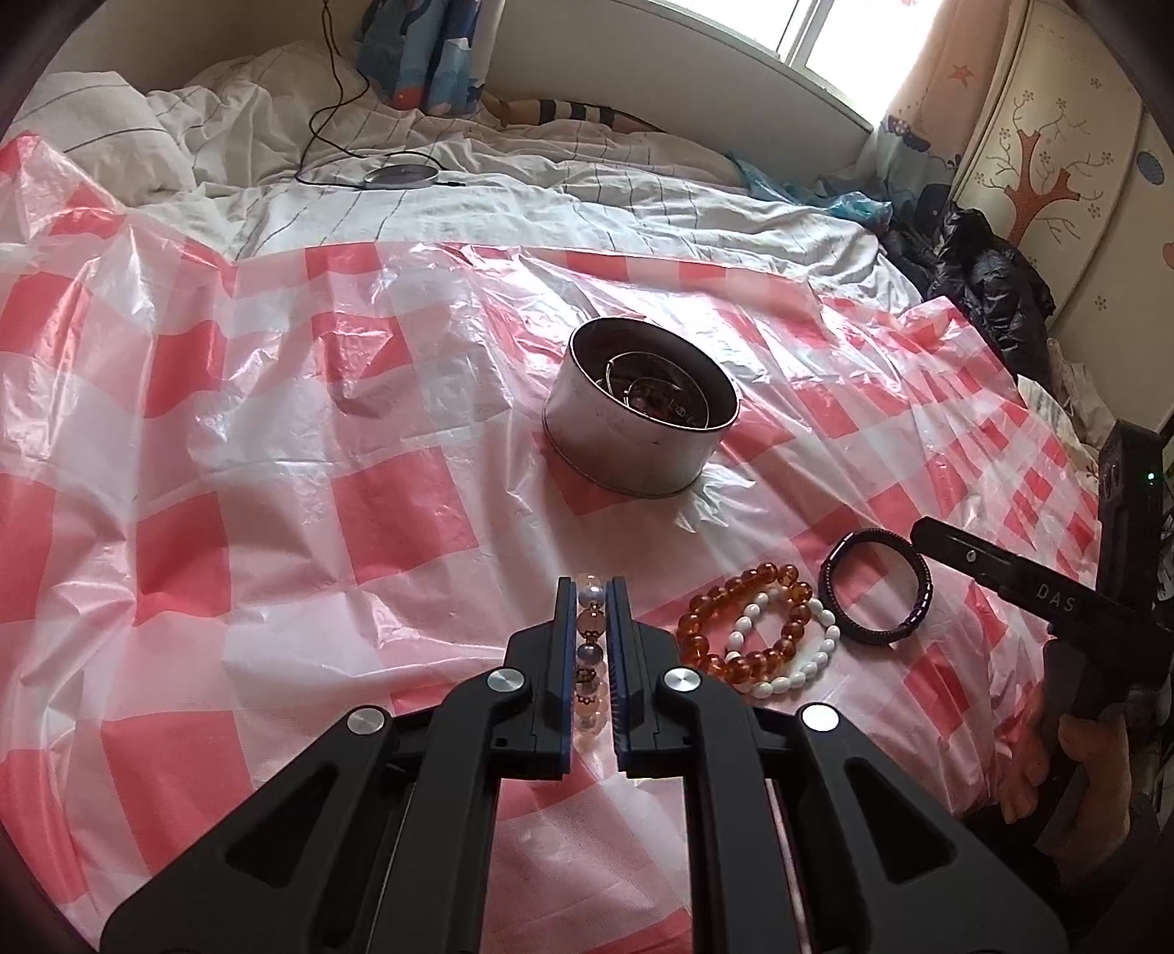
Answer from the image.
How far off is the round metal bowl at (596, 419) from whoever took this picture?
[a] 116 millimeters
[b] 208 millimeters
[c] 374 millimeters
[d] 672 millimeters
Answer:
b
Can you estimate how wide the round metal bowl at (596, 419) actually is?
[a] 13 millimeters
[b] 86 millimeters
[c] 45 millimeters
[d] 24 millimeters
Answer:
b
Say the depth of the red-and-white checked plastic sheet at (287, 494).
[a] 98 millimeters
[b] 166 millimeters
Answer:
b
